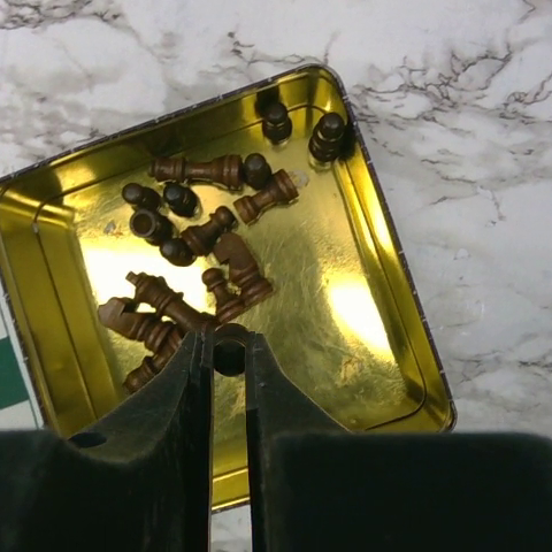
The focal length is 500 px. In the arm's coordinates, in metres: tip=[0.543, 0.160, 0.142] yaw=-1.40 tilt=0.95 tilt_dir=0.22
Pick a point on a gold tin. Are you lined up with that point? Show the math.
Gold tin: pixel (338, 321)
Going straight down, the gripper lands at: (258, 331)
Offset right in the picture ≈ 0.042 m
Offset up in the picture ≈ 0.005 m
Picture right, in the arm's axes = (cos(yaw), sin(yaw)) = (cos(-1.40), sin(-1.40)) = (0.170, -0.985)
Picture up, in the arm's axes = (-sin(yaw), cos(yaw)) = (0.985, 0.170)
Move = offset right × picture right + offset up × picture up = 0.042 × (0.170, -0.985) + 0.005 × (0.985, 0.170) = (0.012, -0.041) m
Goal = tip + move = (0.543, 0.160) + (0.012, -0.041) = (0.555, 0.119) m
Distance to move = √(0.012² + (-0.041)²) = 0.043 m
Lined up (within 0.02 m)? 0.043 ≥ 0.02, so no
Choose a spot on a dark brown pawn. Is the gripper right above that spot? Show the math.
Dark brown pawn: pixel (277, 194)
Going straight down, the gripper lands at: (258, 331)
Offset right in the picture ≈ 0.013 m
Offset up in the picture ≈ 0.068 m
Picture right, in the arm's axes = (cos(yaw), sin(yaw)) = (cos(-1.40), sin(-1.40)) = (0.170, -0.985)
Picture up, in the arm's axes = (-sin(yaw), cos(yaw)) = (0.985, 0.170)
Move = offset right × picture right + offset up × picture up = 0.013 × (0.170, -0.985) + 0.068 × (0.985, 0.170) = (0.069, -0.001) m
Goal = tip + move = (0.543, 0.160) + (0.069, -0.001) = (0.612, 0.159) m
Distance to move = √(0.069² + (-0.001)²) = 0.069 m
Lined up (within 0.02 m)? 0.069 ≥ 0.02, so no
